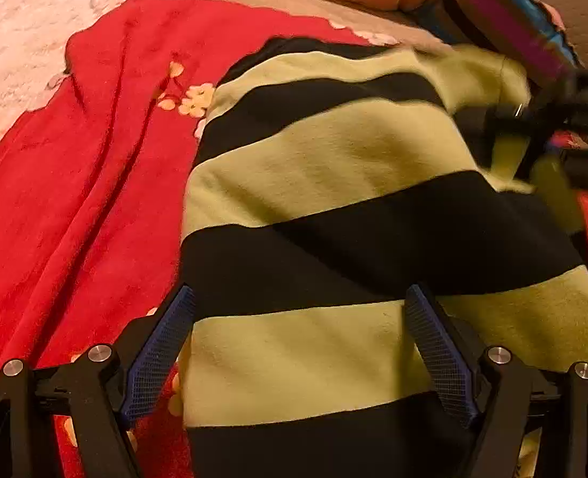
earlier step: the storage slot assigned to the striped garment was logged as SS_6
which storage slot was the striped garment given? slot SS_6
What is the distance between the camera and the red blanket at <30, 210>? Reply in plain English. Looks like 14.6 centimeters.
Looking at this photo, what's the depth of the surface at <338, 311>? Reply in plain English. Somewhere near 11.3 centimeters.
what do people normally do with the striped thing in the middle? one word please wear
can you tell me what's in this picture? a black and yellowish-green striped garment lies on a red cloth with yellow flowers, with two dark gripper fingers reaching in from the bottom.
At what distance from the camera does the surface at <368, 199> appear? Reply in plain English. 11.6 centimeters.
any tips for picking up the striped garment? pinch the fabric gently and lift slowly so it doesn't bunch up or drag the red cloth along.
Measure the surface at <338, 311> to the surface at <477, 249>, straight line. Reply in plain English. Estimated: 5.3 centimeters.
